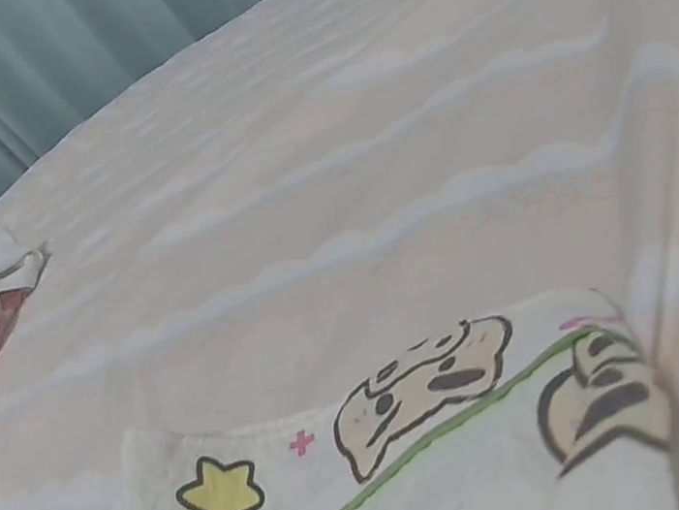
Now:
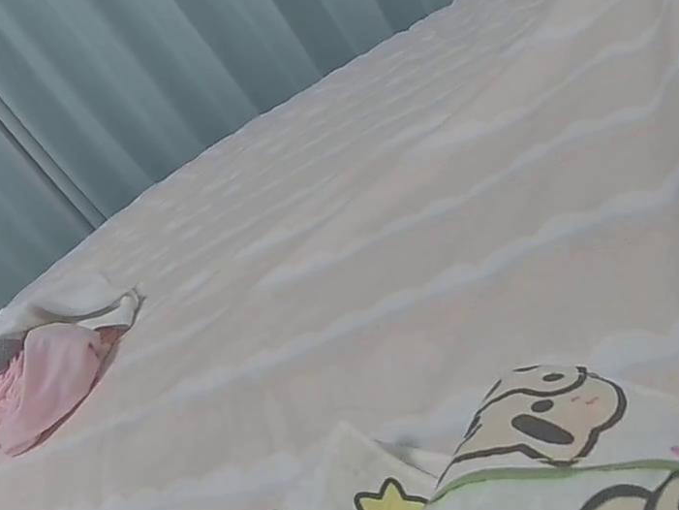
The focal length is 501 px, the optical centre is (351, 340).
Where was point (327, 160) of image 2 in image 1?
[241, 96]
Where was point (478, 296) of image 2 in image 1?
[365, 272]
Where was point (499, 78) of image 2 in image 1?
[426, 1]
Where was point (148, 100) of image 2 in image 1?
[76, 33]
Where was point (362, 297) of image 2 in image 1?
[244, 265]
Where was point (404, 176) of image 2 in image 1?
[310, 116]
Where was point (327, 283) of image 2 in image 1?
[212, 246]
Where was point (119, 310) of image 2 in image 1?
[21, 271]
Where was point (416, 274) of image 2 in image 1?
[302, 239]
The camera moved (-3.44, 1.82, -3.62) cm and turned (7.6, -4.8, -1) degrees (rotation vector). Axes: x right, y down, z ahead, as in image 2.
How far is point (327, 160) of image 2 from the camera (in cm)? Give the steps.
Same point in image 1: (241, 96)
Lens distortion: too large to triangulate
Depth ≈ 48.0 cm
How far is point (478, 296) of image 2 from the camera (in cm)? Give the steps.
Same point in image 1: (365, 272)
Lens distortion: small
With the camera's turn undone = (365, 272) rotated by (-7.6, 4.8, 1) degrees = (408, 339)
Disparity in x = 408 − 478 = -70 px
Pixels from centre = 408 − 351 = 57 px
Depth = (focal length × move right − pixels from centre × move ahead) ÷ disparity = (501 × (-3.44) − 57 × (-3.62)) ÷ (-70) = (-1723.44 − (-206.34)) ÷ (-70) = -1517.1 ÷ (-70) = 21.7 cm
